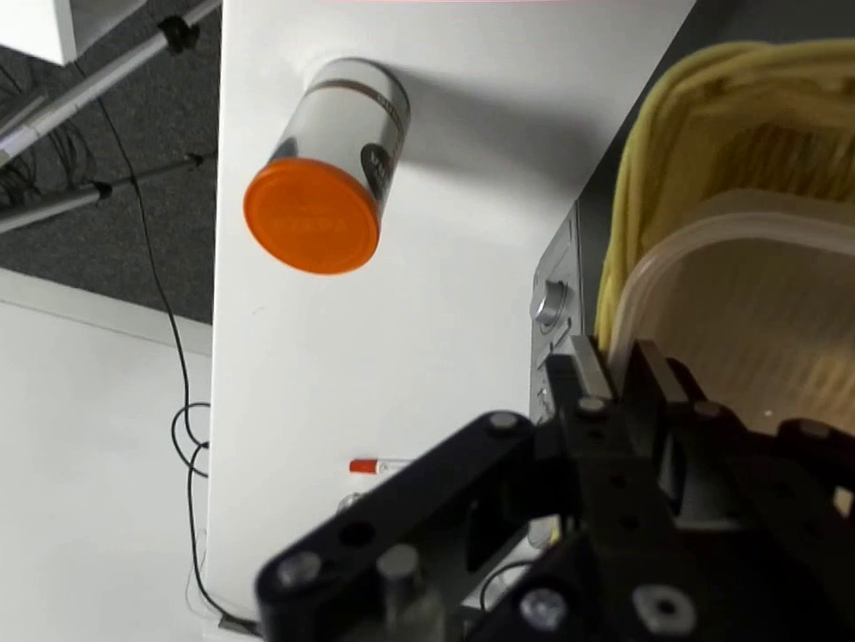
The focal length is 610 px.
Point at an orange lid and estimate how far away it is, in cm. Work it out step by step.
Position in the image: (310, 208)
Edge pixels: (249, 184), (375, 247)
Span in pixels = sqrt((375 - 249)**2 + (247 - 184)**2) = 141 px
Physical span ~ 7.5 cm
Depth = focal length * physical span / span in pixels = 610 * 7.5 / 141 = 32.4 cm
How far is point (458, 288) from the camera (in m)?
0.554
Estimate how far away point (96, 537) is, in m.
1.575
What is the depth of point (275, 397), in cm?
71.3
